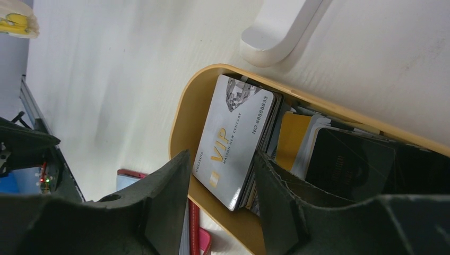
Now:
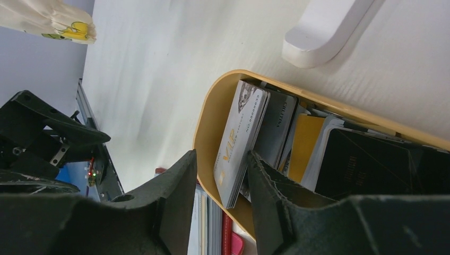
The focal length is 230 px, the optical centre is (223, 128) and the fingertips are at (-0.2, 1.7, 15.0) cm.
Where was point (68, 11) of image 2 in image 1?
[3, 2]
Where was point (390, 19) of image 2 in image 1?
[335, 21]
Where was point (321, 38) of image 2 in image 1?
[275, 38]
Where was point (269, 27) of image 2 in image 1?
[226, 25]
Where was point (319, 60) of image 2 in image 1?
[274, 59]
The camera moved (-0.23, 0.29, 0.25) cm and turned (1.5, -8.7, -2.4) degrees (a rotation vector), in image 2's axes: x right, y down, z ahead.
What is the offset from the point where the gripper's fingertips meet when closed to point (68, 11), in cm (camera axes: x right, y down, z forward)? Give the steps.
Same point in image 1: (3, 2)
Lens distortion: small
With the camera's turn undone = (3, 2) rotated by (-1.5, 8.7, 2.4) degrees = (68, 16)
Shift in y = 16 - 11 = 5 px, too small to triangulate
Depth by eye ≈ 20.1 cm
Right of the camera ≈ -13.7 cm
Down from the camera ≈ -10.3 cm
Offset = (right, down, depth) - fingertips = (-13.7, -10.3, 20.1) - (-0.2, 1.7, 15.0) = (-13.5, -12.0, 5.1) cm
Between the fingers? no
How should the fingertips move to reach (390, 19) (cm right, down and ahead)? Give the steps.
Same point in image 1: (335, 21)
Lens distortion: small
With the camera's turn undone = (335, 21) rotated by (-1.5, 8.7, 2.4) degrees = (385, 25)
Shift in y = 25 - 19 = 6 px, too small to triangulate
Depth by eye ≈ 13.4 cm
Right of the camera = (x - centre x) · depth / focal length = (390 - 223) · 13.4 / 230 = 9.7 cm
Down from the camera = (y - centre y) · depth / focal length = (19 - 128) · 13.4 / 230 = -6.4 cm
Offset = (right, down, depth) - fingertips = (9.7, -6.4, 13.4) - (-0.2, 1.7, 15.0) = (9.9, -8.1, -1.6) cm
Between the fingers? no
